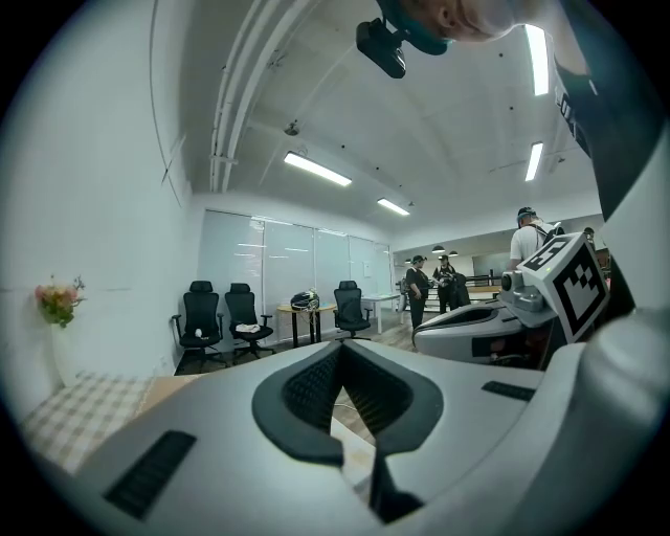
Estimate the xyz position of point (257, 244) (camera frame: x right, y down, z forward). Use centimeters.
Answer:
(-140.9, -38.8, 259.4)

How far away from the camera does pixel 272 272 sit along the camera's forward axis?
274.2cm

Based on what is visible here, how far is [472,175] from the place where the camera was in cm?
298.1

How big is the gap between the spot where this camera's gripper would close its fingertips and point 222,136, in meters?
2.214

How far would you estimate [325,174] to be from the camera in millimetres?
2235

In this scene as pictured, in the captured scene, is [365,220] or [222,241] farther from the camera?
[365,220]

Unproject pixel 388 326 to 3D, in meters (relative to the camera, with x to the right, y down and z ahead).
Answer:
(1.223, 1.423, 3.566)

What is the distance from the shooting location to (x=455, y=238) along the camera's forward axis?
4.065m

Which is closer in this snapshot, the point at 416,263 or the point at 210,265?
the point at 210,265

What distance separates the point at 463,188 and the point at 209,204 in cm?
599.5

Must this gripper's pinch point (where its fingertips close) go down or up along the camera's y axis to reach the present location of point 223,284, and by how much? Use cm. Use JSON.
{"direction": "down", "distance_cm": 22.5}

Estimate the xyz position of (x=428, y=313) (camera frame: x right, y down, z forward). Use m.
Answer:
(2.715, 1.404, 4.269)

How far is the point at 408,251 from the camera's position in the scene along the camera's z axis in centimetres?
536.7

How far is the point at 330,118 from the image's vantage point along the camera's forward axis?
6.517 ft

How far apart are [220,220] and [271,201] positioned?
3.320ft

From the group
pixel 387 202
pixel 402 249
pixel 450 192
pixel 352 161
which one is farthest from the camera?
pixel 402 249

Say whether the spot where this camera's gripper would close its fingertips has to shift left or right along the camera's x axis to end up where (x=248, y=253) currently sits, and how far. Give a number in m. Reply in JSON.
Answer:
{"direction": "left", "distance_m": 1.516}

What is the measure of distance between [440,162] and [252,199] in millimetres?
3996

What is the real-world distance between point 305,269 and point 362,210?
2578mm

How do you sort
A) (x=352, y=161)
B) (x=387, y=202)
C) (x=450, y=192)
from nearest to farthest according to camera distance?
(x=352, y=161), (x=387, y=202), (x=450, y=192)

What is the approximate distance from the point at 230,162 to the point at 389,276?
503.1 centimetres

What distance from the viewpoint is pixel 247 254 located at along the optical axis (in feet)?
8.120

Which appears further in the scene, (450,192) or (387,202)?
(450,192)

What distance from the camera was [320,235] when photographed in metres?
3.491

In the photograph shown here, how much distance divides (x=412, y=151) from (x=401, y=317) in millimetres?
3880

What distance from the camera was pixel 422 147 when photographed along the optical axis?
97.57 inches

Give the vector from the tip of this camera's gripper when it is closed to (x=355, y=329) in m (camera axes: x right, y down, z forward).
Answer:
(0.263, 0.903, 2.207)
